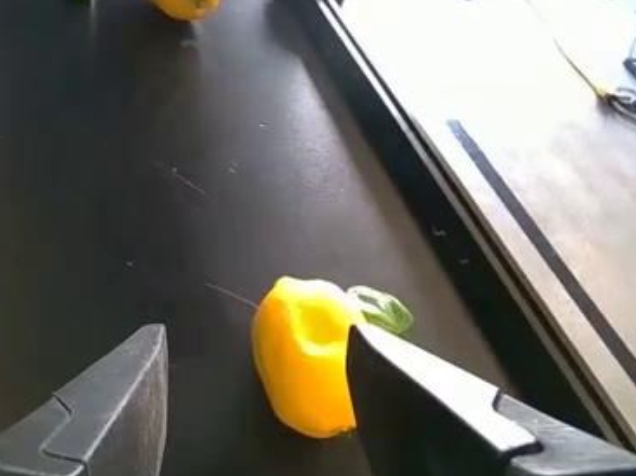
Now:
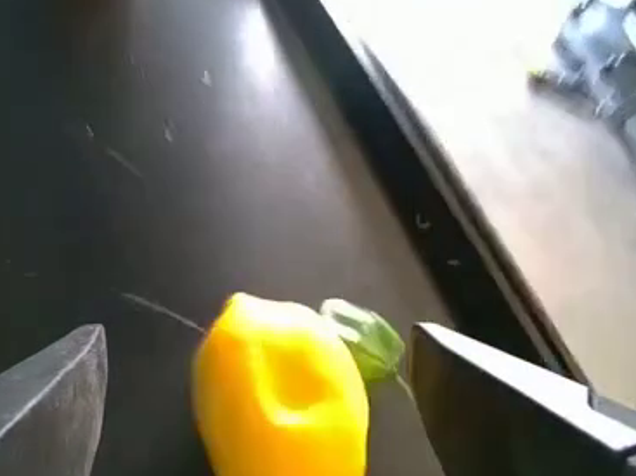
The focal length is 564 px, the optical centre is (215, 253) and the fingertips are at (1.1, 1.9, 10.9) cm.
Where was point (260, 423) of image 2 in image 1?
[298, 356]
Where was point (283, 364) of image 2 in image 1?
[312, 317]
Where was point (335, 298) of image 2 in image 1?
[360, 285]
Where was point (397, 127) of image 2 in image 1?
[419, 158]
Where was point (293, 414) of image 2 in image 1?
[320, 347]
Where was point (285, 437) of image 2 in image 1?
[315, 363]
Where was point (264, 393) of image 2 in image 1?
[299, 336]
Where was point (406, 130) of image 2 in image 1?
[426, 161]
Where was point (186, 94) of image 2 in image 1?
[246, 140]
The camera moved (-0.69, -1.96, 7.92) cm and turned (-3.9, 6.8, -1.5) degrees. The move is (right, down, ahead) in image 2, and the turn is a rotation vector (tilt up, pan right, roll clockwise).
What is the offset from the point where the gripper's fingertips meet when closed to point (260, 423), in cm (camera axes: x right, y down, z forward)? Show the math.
Match in image 1: (298, 356)
Lens distortion: small
With the camera's turn undone = (298, 356) rotated by (3.9, -6.8, 1.5) degrees = (228, 317)
Shift in y = 317 - 423 = -106 px
Pixels from centre = 317 - 253 = 64 px
Depth = (focal length · move down - pixels from centre · move ahead) / shift = (564 · (-1.96) - 64 · 7.92) / (-106) = (-1105.44 - 506.88) / (-106) = -1612.32 / (-106) = 15.2 cm
Right of the camera = (x - centre x) · depth / focal length = (260 - 215) · 15.2 / 564 = 1.2 cm
Down from the camera = (y - centre y) · depth / focal length = (423 - 253) · 15.2 / 564 = 4.6 cm
Offset = (right, down, depth) - fingertips = (1.2, 4.6, 15.2) - (1.1, 1.9, 10.9) = (0.1, 2.7, 4.3) cm
Between the fingers? no
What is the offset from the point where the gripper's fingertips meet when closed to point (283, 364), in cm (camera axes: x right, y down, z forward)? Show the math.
Match in image 1: (312, 317)
Lens distortion: small
With the camera's turn undone = (312, 317) rotated by (3.9, -6.8, 1.5) degrees = (243, 279)
Shift in y = 279 - 364 = -85 px
Pixels from centre = 279 - 253 = 26 px
Depth = (focal length · move down - pixels from centre · move ahead) / shift = (564 · (-1.96) - 26 · 7.92) / (-85) = (-1105.44 - 205.92) / (-85) = -1311.36 / (-85) = 15.4 cm
Right of the camera = (x - centre x) · depth / focal length = (283 - 215) · 15.4 / 564 = 1.9 cm
Down from the camera = (y - centre y) · depth / focal length = (364 - 253) · 15.4 / 564 = 3.0 cm
Offset = (right, down, depth) - fingertips = (1.9, 3.0, 15.4) - (1.1, 1.9, 10.9) = (0.8, 1.1, 4.5) cm
Between the fingers? no
